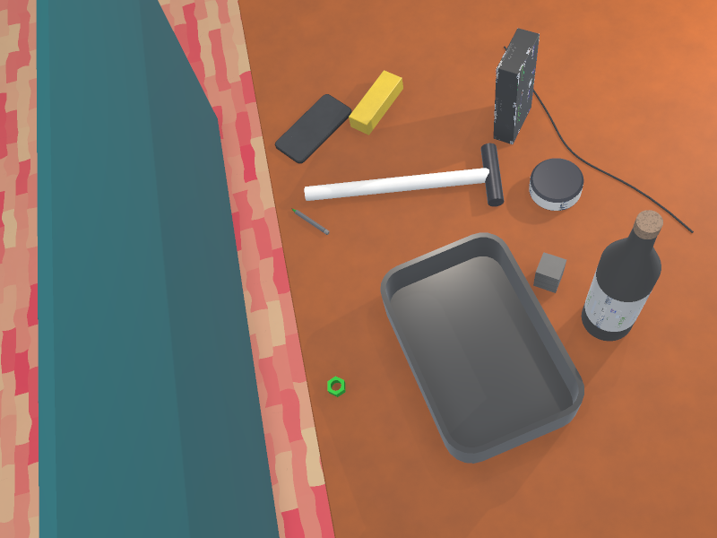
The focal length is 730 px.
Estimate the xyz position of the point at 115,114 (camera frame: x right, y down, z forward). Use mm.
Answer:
(-444, -282, 1340)

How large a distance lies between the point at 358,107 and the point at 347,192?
0.171 metres

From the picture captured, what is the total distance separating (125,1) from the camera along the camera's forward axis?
1.612 m

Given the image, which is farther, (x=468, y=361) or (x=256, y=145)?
(x=256, y=145)

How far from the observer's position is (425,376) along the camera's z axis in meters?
1.116

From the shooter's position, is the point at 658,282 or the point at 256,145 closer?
the point at 658,282

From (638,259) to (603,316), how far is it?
15.1 cm

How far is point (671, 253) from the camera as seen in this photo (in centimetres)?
115.0

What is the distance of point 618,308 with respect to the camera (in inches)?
39.09

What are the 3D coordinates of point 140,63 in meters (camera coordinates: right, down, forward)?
(-0.476, -0.449, 1.603)

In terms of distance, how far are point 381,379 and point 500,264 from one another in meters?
0.265

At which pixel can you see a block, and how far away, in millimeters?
(375, 102), 1317 millimeters

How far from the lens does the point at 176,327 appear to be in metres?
1.386

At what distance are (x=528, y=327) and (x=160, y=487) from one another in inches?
23.97

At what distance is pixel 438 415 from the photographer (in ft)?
3.350

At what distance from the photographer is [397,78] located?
1334 mm

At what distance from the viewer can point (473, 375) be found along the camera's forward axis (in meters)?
1.107

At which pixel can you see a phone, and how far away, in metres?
(313,128), 1.341 metres

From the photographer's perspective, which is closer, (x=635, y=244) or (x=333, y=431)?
(x=635, y=244)
